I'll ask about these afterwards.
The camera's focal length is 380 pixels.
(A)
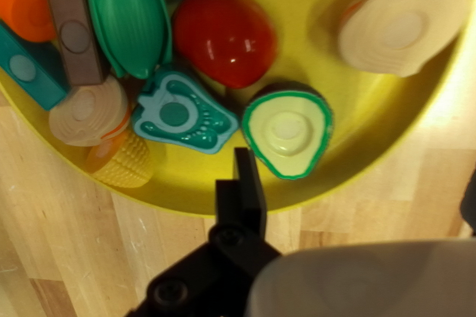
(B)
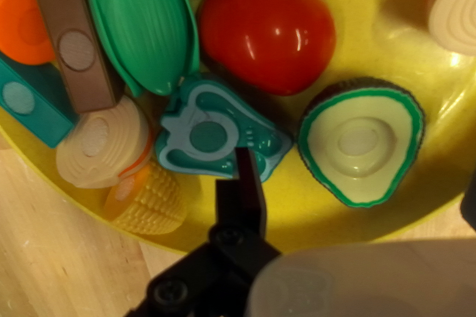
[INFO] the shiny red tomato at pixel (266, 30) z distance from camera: 5.6 inches.
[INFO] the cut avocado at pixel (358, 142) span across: 2.0 inches.
